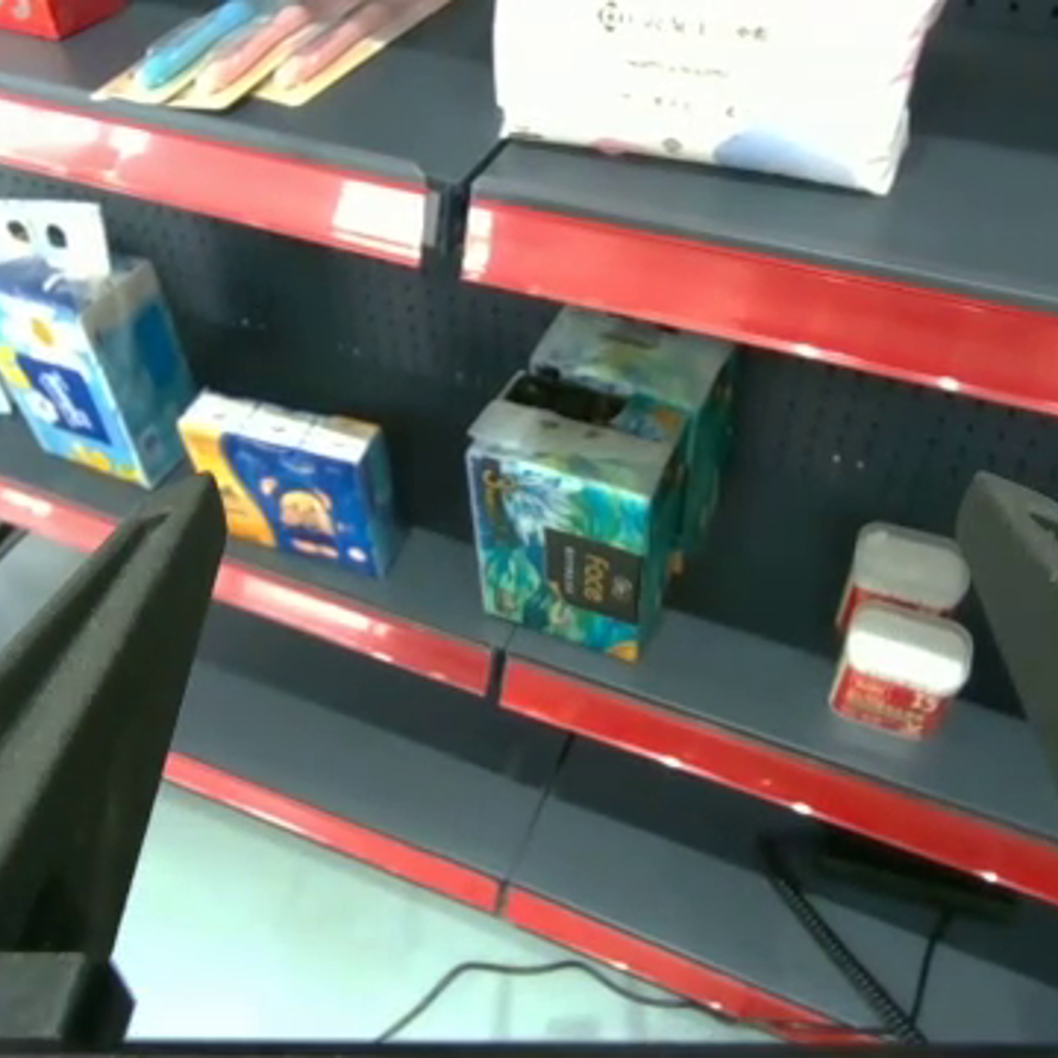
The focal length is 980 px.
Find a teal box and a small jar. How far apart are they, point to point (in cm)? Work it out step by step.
Teal box: at (574, 486), depth ≈ 61.8 cm
Small jar: at (900, 677), depth ≈ 65.8 cm
Offset in the image plane ≈ 25.7 cm
Depth offset = 65.8 - 61.8 = 4.0 cm
Total distance = sqrt(offset in the image plane^2 + depth offset^2) = sqrt(25.7^2 + 4.0^2) = 26.0 cm
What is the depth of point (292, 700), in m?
1.078
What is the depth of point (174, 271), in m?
0.962
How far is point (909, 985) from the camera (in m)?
0.925
